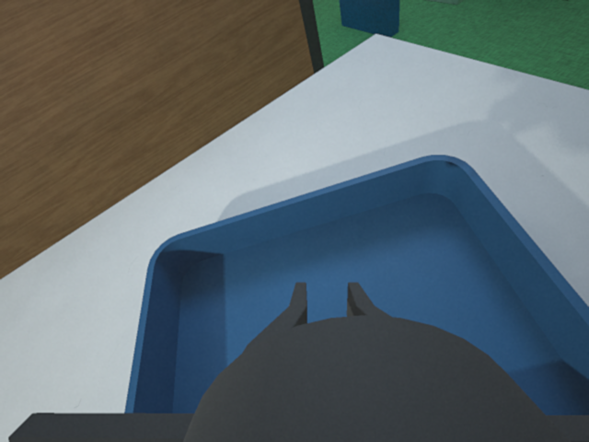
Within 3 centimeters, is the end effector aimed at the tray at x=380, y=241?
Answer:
No
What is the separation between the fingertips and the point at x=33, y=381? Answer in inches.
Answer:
Around 11.8 inches, I'd say.
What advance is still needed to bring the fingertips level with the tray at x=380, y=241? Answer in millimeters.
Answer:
Close to 126 millimeters.
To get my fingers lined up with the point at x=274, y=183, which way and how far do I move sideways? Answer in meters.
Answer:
It's 0.037 meters left.
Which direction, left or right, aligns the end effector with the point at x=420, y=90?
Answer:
Confirmed: right.
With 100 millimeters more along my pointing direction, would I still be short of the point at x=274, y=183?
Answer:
Yes
